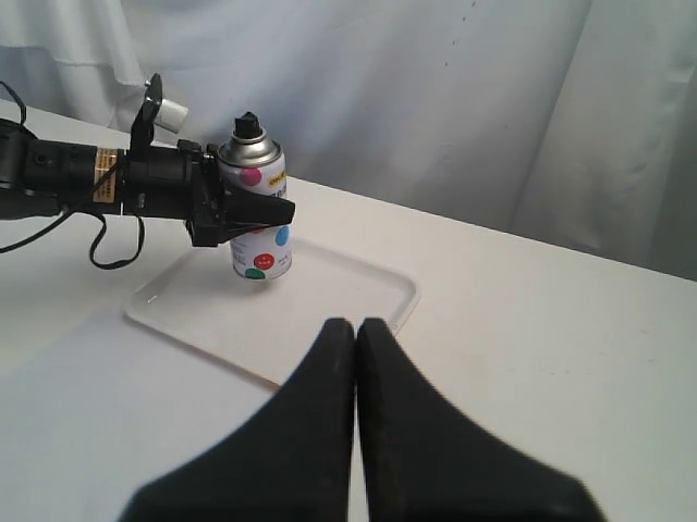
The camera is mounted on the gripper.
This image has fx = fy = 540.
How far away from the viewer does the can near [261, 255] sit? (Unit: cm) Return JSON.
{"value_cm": 50.2}
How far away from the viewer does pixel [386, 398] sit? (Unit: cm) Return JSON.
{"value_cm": 8.1}
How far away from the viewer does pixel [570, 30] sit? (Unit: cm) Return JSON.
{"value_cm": 71.4}
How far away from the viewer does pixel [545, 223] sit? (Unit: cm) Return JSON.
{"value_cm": 84.1}
